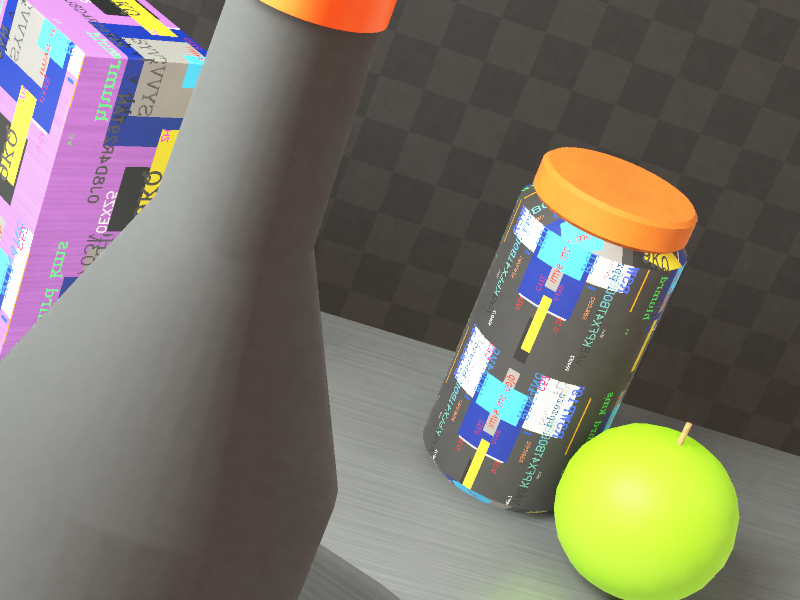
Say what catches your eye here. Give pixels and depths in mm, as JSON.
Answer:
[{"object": "jar", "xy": [558, 326], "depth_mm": 701}]

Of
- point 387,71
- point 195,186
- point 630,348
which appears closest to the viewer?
point 195,186

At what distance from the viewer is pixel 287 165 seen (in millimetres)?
304

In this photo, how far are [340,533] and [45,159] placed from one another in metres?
0.191

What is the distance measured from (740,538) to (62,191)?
36.4cm

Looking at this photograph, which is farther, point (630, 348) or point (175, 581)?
point (630, 348)

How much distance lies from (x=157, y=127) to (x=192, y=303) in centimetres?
35.3

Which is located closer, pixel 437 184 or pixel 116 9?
pixel 116 9

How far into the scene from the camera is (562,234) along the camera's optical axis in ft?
2.267

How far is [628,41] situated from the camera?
864 mm

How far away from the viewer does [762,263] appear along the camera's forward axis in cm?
92.0

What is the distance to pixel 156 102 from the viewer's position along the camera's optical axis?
2.117ft

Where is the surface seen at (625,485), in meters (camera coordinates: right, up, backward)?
(0.091, -0.075, -0.678)

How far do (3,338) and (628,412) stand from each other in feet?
1.153

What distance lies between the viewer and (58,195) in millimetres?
641

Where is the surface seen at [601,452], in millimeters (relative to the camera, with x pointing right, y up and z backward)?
(83, -63, -694)

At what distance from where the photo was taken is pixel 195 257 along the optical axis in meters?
0.310

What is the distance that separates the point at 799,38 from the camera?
0.865 m
